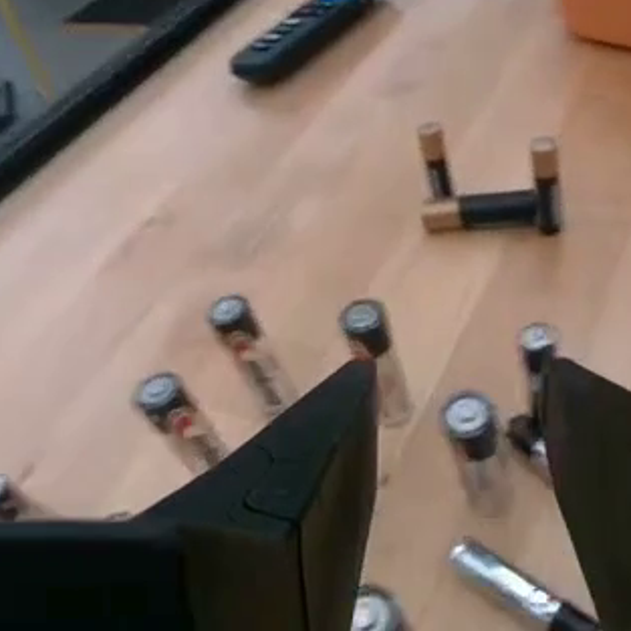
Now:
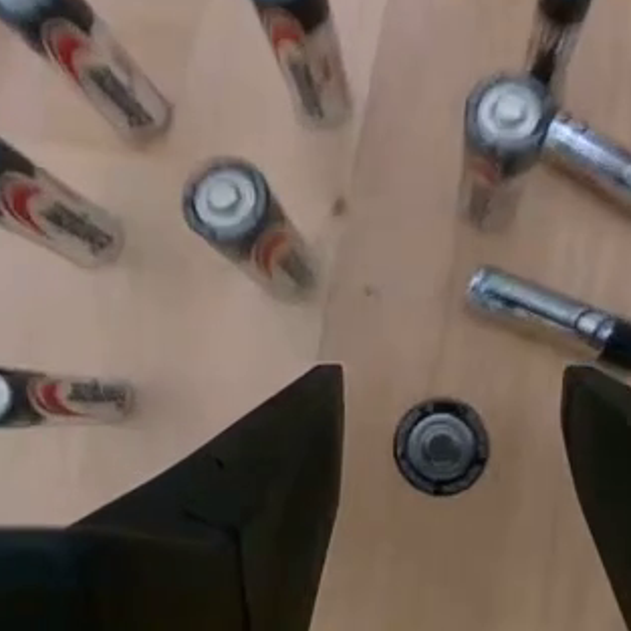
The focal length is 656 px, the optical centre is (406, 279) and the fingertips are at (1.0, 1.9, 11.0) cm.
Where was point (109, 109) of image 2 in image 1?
[257, 390]
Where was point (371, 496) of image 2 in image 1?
out of view
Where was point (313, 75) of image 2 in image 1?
[379, 386]
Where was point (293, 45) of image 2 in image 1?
[365, 363]
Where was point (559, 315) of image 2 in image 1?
[516, 590]
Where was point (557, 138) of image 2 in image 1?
[541, 456]
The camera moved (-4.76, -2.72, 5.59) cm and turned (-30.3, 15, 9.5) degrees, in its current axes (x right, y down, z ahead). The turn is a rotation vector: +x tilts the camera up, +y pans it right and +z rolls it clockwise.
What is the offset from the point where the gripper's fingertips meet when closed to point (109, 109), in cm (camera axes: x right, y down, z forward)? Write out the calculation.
In image 1: (257, 390)
Lens distortion: small
Without the rotation = (257, 390) rotated by (30.3, -15, -9.5) degrees = (38, 68)
Parallax in x = 38 − 109 = -71 px
Pixels from centre = 38 − 406 = -368 px
Depth = (focal length × move right − pixels from centre × move ahead) / parallax = (656 × (-4.76) − (-368) × 5.59) / (-71) = (-3122.56 − (-2057.12)) / (-71) = -1065.44 / (-71) = 15.0 cm
Right of the camera = (x − centre x) × depth / focal length = (109 − 406) × 15.0 / 656 = -6.8 cm
Down from the camera = (y − centre y) × depth / focal length = (109 − 279) × 15.0 / 656 = -3.9 cm
Offset = (right, down, depth) − fingertips = (-6.8, -3.9, 15.0) − (1.0, 1.9, 11.0) = (-7.8, -5.8, 4.0) cm
If I closed now, would that point be between the fingertips? no
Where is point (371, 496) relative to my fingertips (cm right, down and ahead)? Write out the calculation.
In image 1: out of view, so can't triangulate
Depth by eye ≈ 14.5 cm
Right of the camera = (x − centre x) × depth / focal length = (371 − 406) × 14.5 / 656 = -0.8 cm
Down from the camera = (y − centre y) × depth / focal length = (496 − 279) × 14.5 / 656 = 4.8 cm
Offset = (right, down, depth) − fingertips = (-0.8, 4.8, 14.5) − (1.0, 1.9, 11.0) = (-1.8, 2.9, 3.5) cm
If I closed now, would that point be between the fingertips? no
